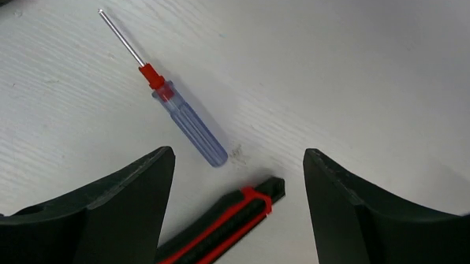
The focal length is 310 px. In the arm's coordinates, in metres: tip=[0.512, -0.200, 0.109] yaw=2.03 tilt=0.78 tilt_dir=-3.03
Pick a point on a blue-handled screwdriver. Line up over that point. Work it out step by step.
Blue-handled screwdriver: at (183, 114)
Spot straight below the gripper: (209, 127)
Gap right in the picture: about -0.017 m
Gap up in the picture: about 0.011 m
Picture right, in the arm's axes = (cos(yaw), sin(yaw)) = (cos(2.03), sin(2.03)) = (-0.443, 0.896)
Picture up, in the arm's axes = (-sin(yaw), cos(yaw)) = (-0.896, -0.443)
Move = gap right * picture right + gap up * picture up = -0.017 * (-0.443, 0.896) + 0.011 * (-0.896, -0.443) = (-0.002, -0.020) m
New position = tip + move = (0.512, -0.200) + (-0.002, -0.020) = (0.510, -0.220) m
Distance to move = sqrt((-0.002)^2 + (-0.020)^2) = 0.02010 m
Lined up before moving (within 0.02 m)? 0.02010 >= 0.02, so no
